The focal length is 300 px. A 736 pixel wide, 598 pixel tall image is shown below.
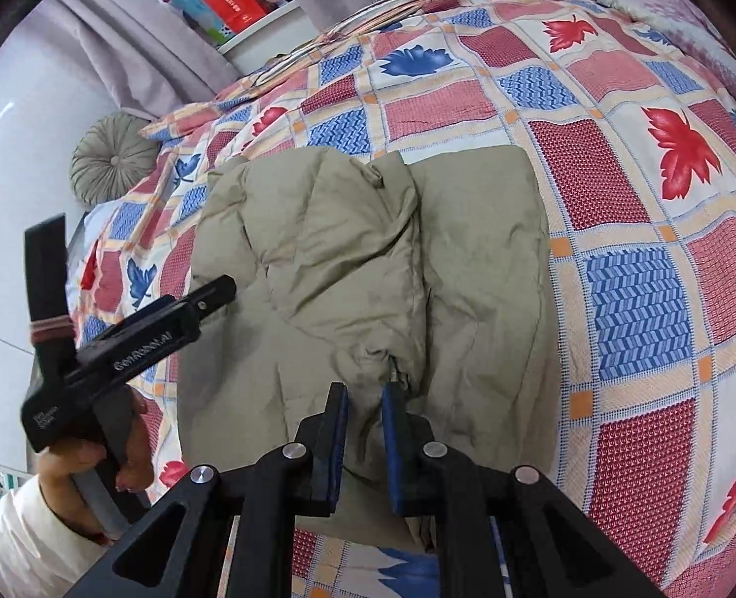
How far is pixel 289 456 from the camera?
0.071 meters

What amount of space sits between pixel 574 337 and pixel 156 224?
0.756m

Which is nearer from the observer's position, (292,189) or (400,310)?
(400,310)

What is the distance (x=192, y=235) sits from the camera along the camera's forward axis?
1.473ft

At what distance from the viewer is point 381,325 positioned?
0.486 feet

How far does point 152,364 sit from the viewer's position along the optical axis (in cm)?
12.6

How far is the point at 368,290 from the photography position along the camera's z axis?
0.523 ft

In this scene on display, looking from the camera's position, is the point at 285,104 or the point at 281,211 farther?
the point at 285,104

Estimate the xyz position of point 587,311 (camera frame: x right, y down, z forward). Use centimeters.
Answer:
(16.3, 0.6, 18.3)

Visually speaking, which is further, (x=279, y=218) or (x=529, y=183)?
(x=279, y=218)

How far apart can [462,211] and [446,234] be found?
1.7cm

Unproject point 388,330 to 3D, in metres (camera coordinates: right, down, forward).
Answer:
(0.010, 0.015, 0.146)

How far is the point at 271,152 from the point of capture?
43.8 centimetres

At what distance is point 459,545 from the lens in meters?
0.042

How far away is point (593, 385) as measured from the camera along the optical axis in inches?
6.42

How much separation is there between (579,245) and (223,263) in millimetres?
282

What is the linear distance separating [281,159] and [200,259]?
0.105 meters
